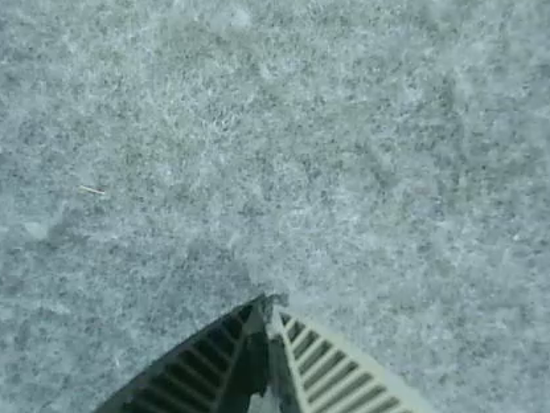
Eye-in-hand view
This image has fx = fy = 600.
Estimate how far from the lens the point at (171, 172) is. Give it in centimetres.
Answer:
Approximately 14.2 cm.
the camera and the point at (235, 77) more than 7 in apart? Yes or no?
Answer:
no
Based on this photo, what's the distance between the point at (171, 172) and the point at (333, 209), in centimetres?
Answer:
3.9 cm or so.
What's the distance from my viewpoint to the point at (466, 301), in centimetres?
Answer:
It's 13.0 cm away.
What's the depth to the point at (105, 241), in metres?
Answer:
I'd say 0.142 m.
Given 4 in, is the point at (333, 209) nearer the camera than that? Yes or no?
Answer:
no
